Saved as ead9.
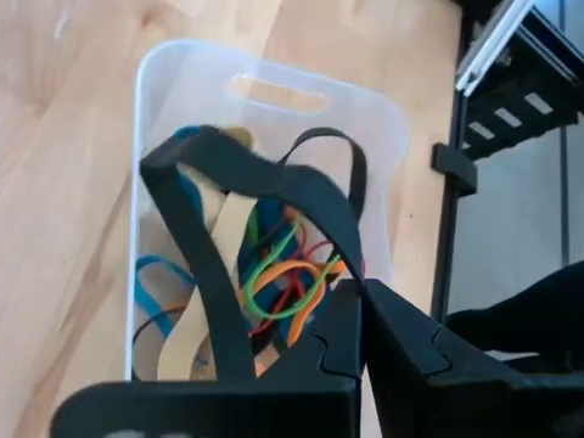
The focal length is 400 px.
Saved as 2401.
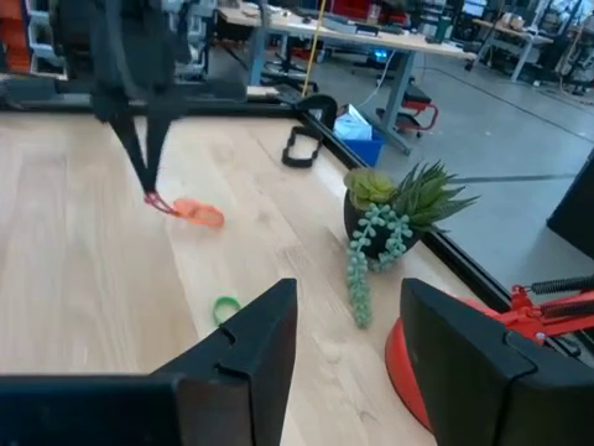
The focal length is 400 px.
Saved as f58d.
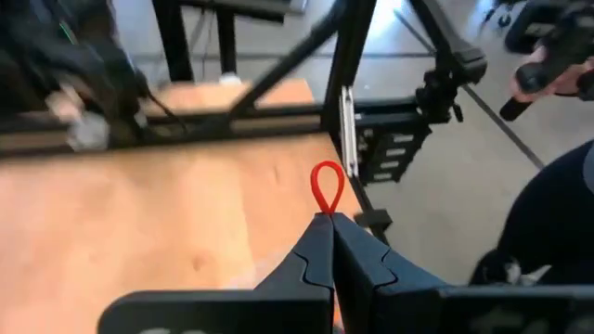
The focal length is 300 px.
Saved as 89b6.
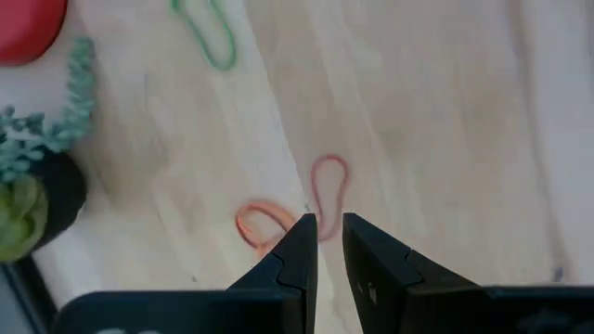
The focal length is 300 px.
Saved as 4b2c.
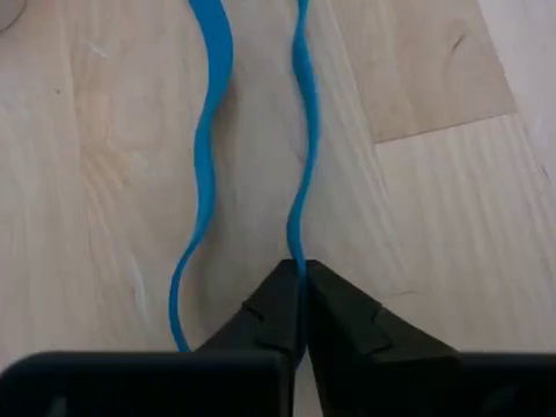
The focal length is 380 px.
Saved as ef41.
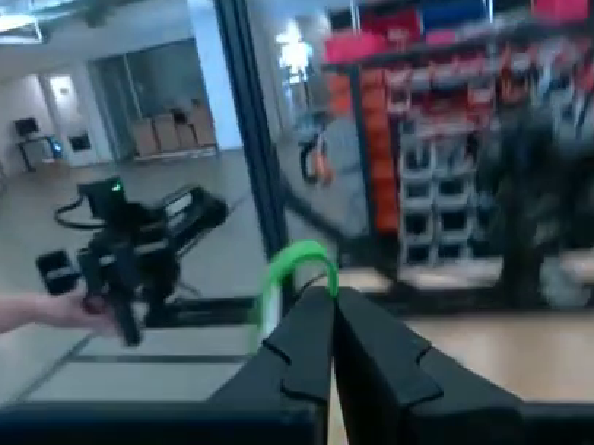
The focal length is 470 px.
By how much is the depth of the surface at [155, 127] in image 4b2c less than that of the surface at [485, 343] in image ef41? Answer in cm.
52.8cm
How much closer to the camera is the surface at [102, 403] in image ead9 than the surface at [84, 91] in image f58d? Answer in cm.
18.7cm
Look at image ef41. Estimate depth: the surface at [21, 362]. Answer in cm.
234.9cm
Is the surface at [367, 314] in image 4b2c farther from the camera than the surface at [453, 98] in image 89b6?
no
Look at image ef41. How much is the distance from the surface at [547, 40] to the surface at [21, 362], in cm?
284.6cm
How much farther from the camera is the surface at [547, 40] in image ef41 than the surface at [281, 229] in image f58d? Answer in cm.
145.7cm
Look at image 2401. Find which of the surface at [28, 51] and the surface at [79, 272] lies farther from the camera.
the surface at [28, 51]
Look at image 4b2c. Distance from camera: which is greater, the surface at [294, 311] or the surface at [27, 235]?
the surface at [27, 235]
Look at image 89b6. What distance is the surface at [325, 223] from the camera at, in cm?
27.4cm
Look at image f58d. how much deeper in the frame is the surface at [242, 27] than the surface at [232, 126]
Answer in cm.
193.0cm
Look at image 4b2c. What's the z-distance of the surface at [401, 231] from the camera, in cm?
10.1cm
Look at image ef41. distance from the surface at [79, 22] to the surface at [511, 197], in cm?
529.4cm
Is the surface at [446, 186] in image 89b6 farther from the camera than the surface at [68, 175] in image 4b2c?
yes
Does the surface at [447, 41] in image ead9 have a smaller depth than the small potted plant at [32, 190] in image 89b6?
no
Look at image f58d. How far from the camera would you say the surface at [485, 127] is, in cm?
206.8cm
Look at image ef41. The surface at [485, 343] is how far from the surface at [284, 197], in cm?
34.6cm
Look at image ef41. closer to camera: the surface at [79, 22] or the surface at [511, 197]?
the surface at [511, 197]
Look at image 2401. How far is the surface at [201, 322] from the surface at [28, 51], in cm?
234.7cm
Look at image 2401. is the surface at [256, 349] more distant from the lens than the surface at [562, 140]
no
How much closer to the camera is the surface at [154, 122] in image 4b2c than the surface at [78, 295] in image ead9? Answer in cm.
8.6cm
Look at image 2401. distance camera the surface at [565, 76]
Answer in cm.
525.4cm
